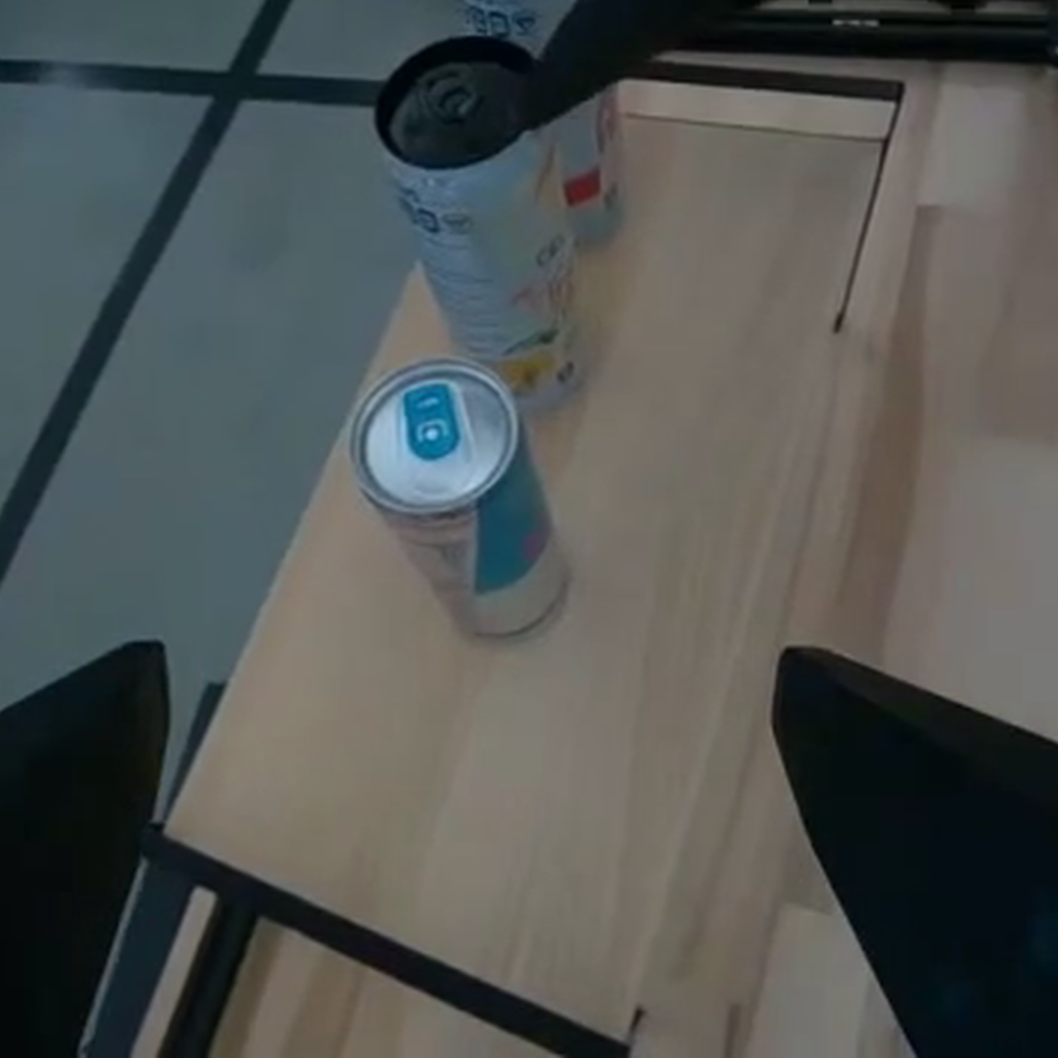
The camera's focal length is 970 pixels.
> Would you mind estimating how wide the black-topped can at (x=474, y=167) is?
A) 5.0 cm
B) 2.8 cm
A
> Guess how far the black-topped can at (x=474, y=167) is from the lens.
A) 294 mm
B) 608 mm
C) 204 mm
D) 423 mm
A
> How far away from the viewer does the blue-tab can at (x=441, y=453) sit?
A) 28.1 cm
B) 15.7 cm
A
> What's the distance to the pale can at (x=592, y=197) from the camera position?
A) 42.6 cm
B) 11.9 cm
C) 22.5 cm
A
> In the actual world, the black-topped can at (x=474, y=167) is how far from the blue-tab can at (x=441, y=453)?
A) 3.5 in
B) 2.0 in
A
